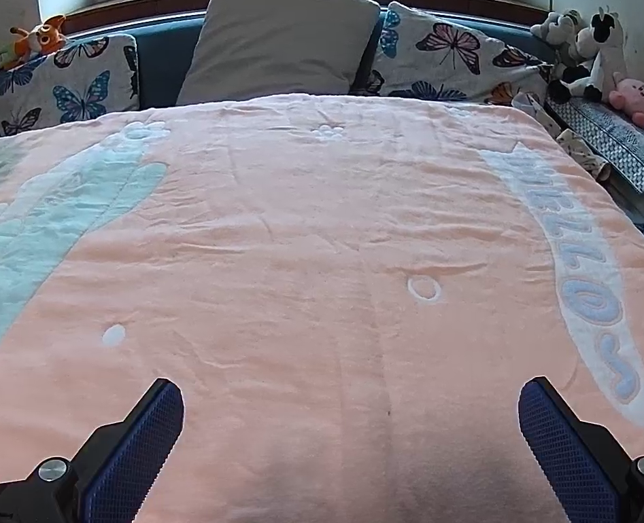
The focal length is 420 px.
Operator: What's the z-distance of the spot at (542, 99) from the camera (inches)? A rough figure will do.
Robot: Roughly 47 in.
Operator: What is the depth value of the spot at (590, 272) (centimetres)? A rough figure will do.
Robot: Roughly 31 cm.
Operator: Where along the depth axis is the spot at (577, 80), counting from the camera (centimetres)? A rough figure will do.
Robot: Roughly 110 cm.
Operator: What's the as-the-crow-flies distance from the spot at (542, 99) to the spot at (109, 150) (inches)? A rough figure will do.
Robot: Roughly 51 in.
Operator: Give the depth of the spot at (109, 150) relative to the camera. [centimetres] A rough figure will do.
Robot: Roughly 48 cm.
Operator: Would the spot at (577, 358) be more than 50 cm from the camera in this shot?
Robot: No.
